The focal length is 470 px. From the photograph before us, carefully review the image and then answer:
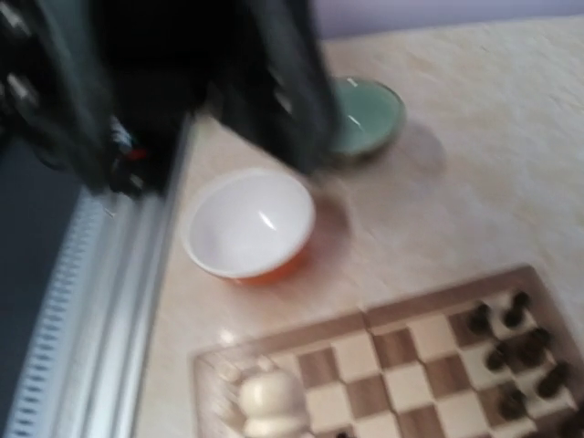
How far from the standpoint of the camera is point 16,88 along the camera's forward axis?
12.1cm

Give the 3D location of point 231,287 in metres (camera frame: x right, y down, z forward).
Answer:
(-0.052, 0.064, 0.428)

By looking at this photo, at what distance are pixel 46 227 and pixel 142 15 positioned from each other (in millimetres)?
475

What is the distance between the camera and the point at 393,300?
0.385m

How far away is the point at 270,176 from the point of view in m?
0.433

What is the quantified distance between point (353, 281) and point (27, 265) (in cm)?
37.4

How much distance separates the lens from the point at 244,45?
14.3cm

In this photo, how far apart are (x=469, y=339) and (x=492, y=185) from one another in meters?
0.181

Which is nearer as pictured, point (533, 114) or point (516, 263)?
point (516, 263)

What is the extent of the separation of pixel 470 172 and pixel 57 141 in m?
0.425

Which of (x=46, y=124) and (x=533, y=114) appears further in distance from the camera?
(x=533, y=114)

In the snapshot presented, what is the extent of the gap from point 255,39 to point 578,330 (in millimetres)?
341

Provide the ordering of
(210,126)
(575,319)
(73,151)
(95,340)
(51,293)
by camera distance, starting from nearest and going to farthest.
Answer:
(73,151) → (575,319) → (95,340) → (51,293) → (210,126)

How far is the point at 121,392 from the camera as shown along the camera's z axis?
380 millimetres

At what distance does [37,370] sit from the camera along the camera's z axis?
408mm

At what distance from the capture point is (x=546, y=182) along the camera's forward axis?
16.85 inches

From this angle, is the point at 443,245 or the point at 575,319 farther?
the point at 443,245

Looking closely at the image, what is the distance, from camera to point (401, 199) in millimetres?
452

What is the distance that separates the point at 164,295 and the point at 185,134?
240mm

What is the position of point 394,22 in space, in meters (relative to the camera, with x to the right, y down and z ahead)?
(0.162, -0.299, 0.667)

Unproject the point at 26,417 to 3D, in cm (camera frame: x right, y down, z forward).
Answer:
(-24.0, 18.3, 37.6)

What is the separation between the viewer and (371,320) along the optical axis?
35.0 centimetres

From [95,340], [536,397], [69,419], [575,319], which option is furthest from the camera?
[95,340]
